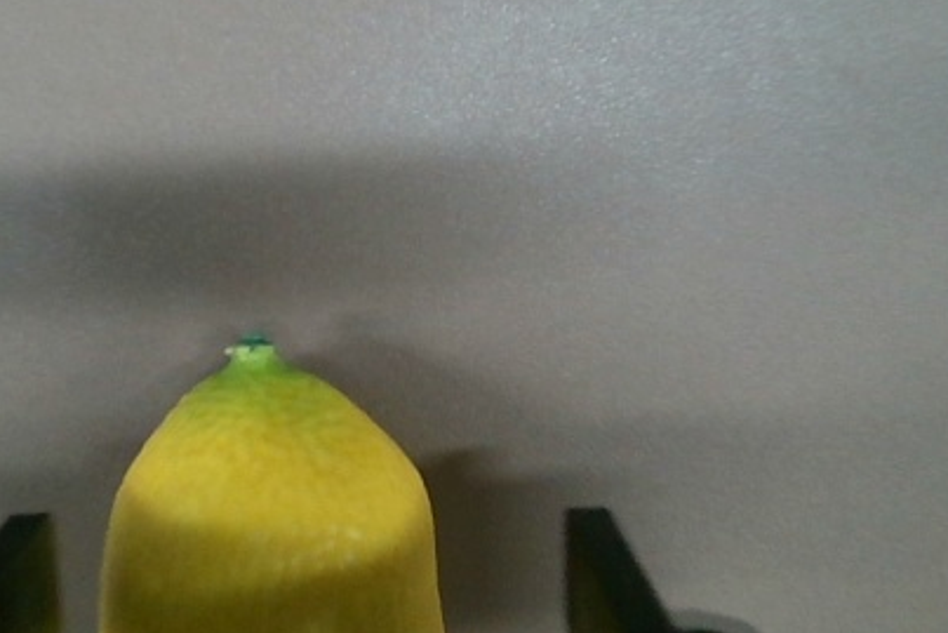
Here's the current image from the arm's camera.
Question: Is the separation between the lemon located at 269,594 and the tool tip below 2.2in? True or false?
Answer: true

